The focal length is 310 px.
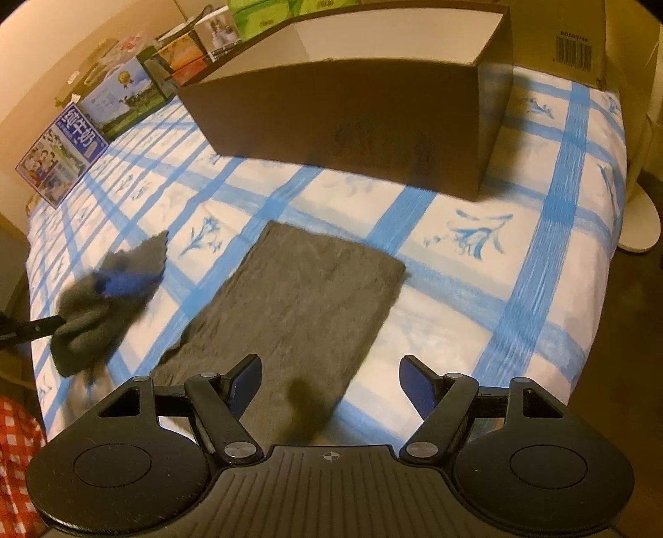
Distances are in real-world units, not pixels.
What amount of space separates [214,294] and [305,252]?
9.4cm

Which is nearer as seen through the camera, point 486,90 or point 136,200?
point 486,90

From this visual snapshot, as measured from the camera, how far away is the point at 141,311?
0.930 ft

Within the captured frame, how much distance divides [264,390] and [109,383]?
0.646 feet

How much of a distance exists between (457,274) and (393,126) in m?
0.117

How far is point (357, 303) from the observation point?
0.198 m

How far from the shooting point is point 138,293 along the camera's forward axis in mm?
281

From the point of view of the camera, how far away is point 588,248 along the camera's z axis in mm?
171

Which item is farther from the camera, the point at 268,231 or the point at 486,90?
the point at 268,231

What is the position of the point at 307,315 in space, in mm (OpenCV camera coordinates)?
(-16, 20, 208)

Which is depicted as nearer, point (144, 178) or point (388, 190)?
point (388, 190)

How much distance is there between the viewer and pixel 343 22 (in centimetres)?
33.6

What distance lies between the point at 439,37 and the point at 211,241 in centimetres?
38.5

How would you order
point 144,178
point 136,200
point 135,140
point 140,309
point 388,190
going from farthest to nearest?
point 135,140 → point 144,178 → point 136,200 → point 140,309 → point 388,190

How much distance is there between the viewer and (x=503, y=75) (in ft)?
0.705

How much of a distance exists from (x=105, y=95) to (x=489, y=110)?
3.391 ft

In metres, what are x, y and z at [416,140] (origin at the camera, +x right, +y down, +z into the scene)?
(0.064, -0.108, 0.206)

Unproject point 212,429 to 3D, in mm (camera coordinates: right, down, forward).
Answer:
(-28, 34, 65)

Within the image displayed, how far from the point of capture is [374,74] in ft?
0.557

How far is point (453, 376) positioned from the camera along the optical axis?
9.4 centimetres

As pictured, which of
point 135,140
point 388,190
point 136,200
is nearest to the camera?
point 388,190

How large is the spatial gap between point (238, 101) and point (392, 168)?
16.9 centimetres

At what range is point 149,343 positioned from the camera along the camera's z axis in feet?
0.845
